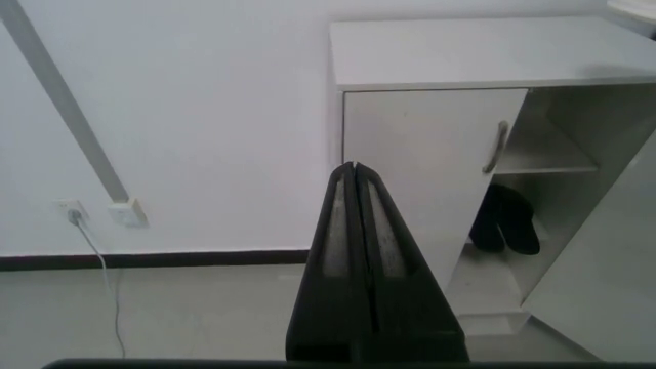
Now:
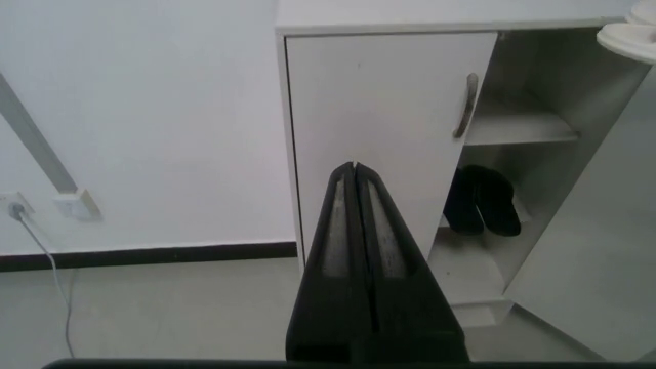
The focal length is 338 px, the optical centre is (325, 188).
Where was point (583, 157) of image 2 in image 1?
[602, 187]
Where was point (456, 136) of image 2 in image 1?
[486, 171]
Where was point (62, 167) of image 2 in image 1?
[118, 180]
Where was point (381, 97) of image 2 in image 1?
[422, 140]
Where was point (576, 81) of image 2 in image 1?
[597, 116]
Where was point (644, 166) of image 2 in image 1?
out of view
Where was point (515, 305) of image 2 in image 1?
[531, 317]
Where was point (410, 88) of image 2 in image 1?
[448, 133]
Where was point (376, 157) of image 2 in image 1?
[414, 187]
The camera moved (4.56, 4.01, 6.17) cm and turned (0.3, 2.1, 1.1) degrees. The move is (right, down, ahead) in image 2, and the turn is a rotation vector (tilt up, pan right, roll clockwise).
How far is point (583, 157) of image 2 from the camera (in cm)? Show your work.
Match in image 1: (602, 187)
Lens distortion: small
With the camera's turn undone = (602, 187) rotated by (-0.3, -2.1, -1.1) degrees = (582, 184)
Disparity in y = 184 - 157 = 27 px
Pixels from centre = 184 - 188 = -4 px
Depth = (focal length · move down - pixels from centre · move ahead) / disparity = (338 · 4.01 - (-4) · 6.17) / 27 = (1355.38 - (-24.68)) / 27 = 1380.06 / 27 = 51.1 cm
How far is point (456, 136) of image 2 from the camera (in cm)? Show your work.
Match in image 1: (486, 171)
Lens distortion: small
With the camera's turn undone = (486, 171) rotated by (-0.3, -2.1, -1.1) degrees = (471, 170)
Disparity in y = 170 - 136 = 34 px
Pixels from centre = 170 - 188 = -18 px
Depth = (focal length · move down - pixels from centre · move ahead) / disparity = (338 · 4.01 - (-18) · 6.17) / 34 = (1355.38 - (-111.06)) / 34 = 1466.44 / 34 = 43.1 cm
